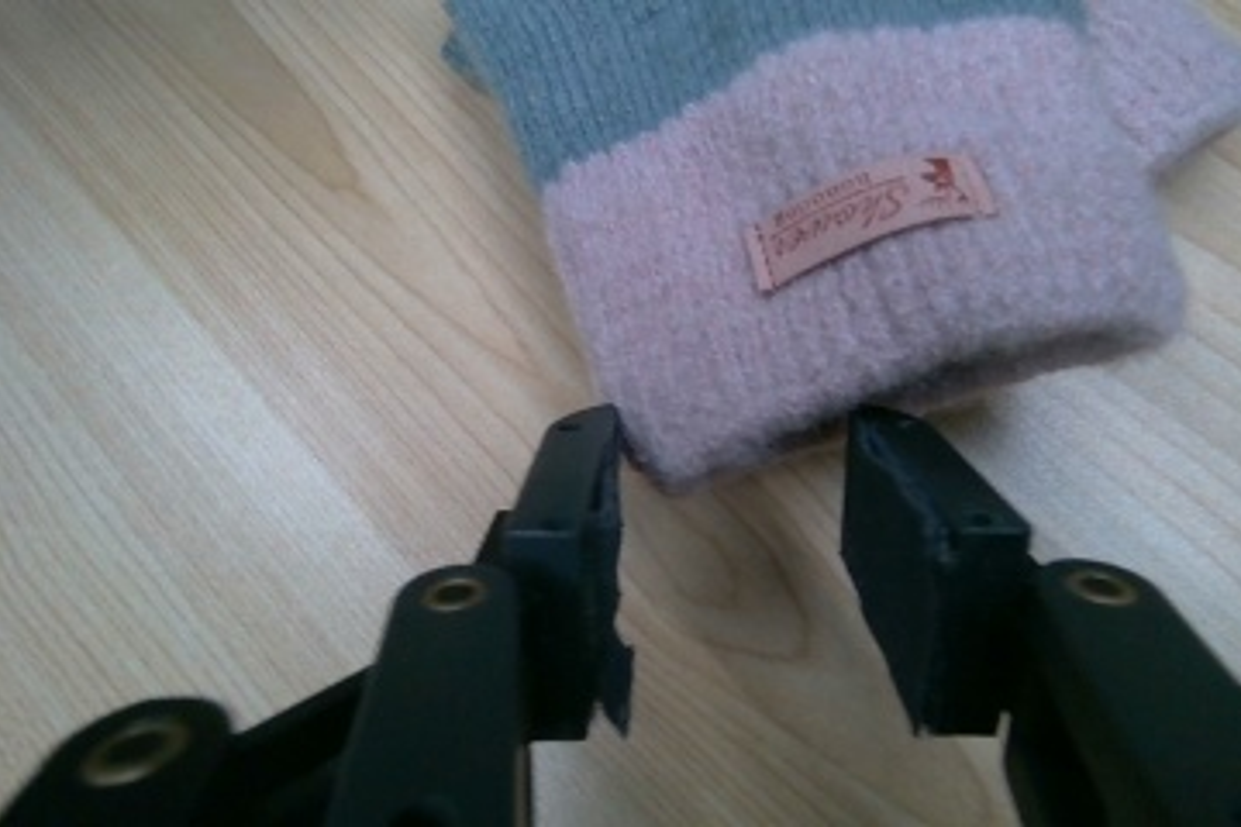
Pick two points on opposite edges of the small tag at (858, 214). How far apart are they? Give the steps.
Real size ~ 3.2 cm
Edge pixels: (748, 253), (979, 172)
Size in pixels = sqrt((979 - 748)**2 + (253 - 172)**2) = 245 px
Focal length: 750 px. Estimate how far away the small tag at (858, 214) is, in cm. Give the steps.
Depth = focal length * real size / size in pixels = 750 * 3.2 / 245 = 9.8 cm
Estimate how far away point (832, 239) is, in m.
0.101
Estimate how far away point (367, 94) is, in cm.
15.1
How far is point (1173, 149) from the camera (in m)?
0.117
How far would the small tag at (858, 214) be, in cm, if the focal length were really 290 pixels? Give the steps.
Depth = focal length * real size / size in pixels = 290 * 3.2 / 245 = 3.8 cm
